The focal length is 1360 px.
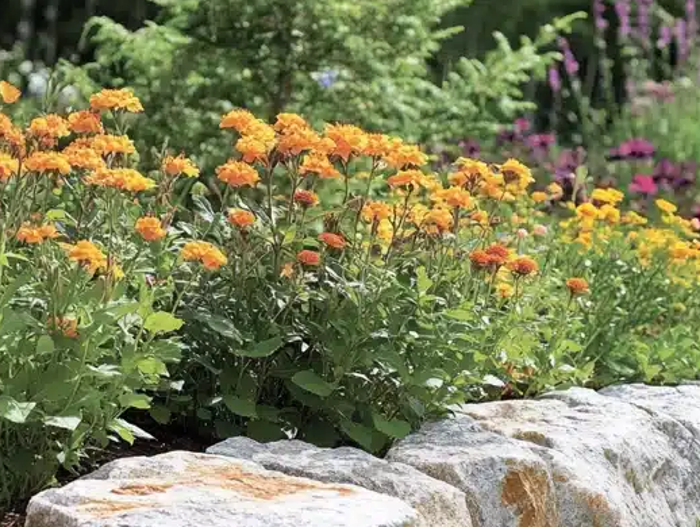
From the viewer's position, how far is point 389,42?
20.0ft

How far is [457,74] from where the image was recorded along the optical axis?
682cm

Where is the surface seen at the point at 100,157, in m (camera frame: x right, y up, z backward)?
(-0.57, 0.24, -3.11)

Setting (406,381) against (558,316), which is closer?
(406,381)

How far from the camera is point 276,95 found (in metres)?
6.16

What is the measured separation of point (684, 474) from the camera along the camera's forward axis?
3635 millimetres

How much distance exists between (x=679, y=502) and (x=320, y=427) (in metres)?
0.99

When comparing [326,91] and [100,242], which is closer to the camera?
[100,242]

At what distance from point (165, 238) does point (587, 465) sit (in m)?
1.18

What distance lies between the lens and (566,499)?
3.27m

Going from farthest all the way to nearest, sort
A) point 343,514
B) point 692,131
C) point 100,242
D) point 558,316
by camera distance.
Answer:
point 692,131, point 558,316, point 100,242, point 343,514

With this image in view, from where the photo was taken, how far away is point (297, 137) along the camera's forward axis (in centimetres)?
314

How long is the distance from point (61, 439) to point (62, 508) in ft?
1.24

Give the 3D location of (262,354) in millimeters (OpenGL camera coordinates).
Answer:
(-205, -215, -3190)

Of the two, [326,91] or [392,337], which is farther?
[326,91]

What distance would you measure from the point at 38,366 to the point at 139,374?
23cm

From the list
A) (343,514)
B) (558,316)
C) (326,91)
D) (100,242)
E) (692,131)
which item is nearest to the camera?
(343,514)

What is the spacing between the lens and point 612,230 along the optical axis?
469 centimetres

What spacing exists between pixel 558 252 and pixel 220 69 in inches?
83.9

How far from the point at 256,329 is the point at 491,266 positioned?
24.0 inches

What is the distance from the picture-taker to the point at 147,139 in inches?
238

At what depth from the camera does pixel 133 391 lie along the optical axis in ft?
10.3

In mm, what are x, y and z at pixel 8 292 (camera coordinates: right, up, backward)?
(-694, -59, -2760)
